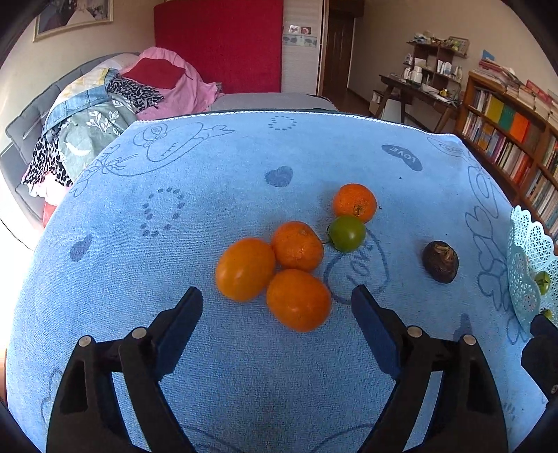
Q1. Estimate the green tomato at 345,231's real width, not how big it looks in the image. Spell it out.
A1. Three centimetres

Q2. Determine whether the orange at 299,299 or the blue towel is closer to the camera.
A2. The orange

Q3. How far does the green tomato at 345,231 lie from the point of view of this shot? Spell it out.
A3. Sixteen centimetres

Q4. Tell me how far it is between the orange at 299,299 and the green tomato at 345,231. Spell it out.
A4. Seven centimetres

